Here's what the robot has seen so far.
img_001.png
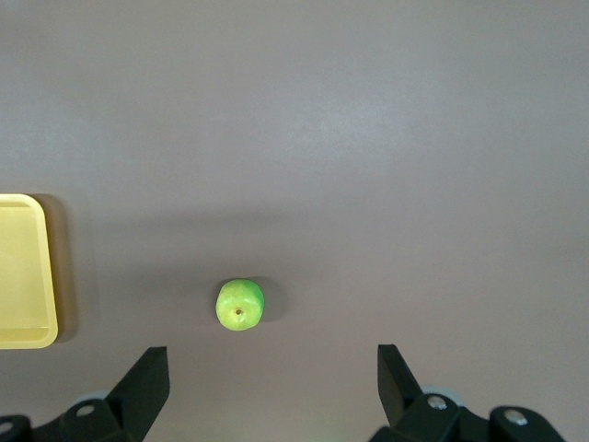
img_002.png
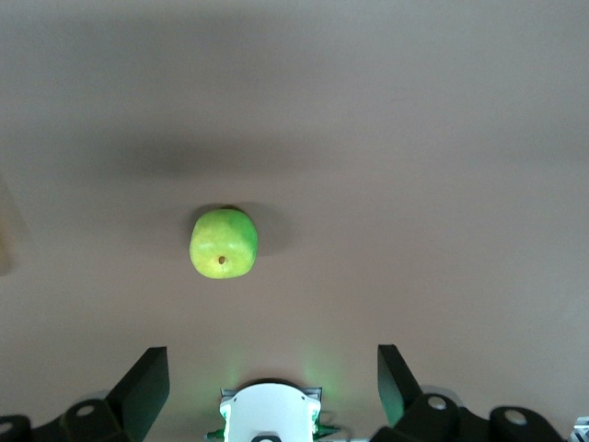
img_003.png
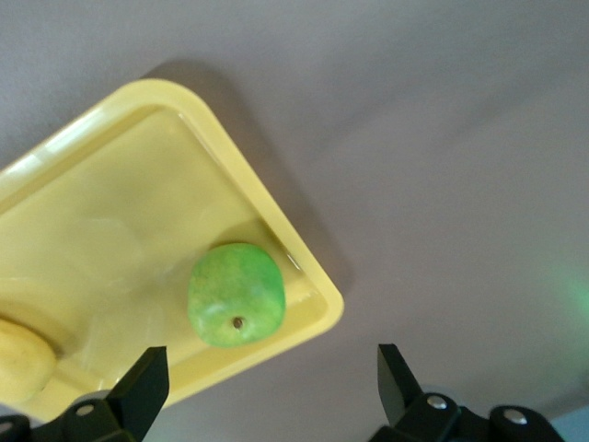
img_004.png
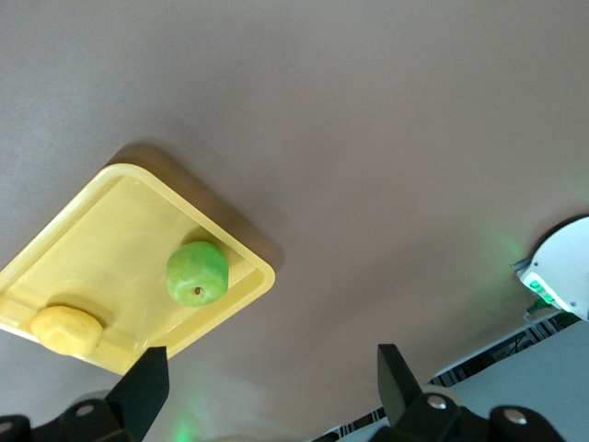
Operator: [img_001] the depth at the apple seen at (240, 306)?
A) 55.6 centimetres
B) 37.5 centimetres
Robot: A) 55.6 centimetres
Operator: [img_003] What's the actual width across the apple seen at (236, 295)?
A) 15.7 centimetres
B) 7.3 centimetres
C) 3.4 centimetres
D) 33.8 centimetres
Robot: B) 7.3 centimetres
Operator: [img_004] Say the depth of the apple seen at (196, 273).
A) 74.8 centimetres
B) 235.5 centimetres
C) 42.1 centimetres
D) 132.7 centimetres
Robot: C) 42.1 centimetres
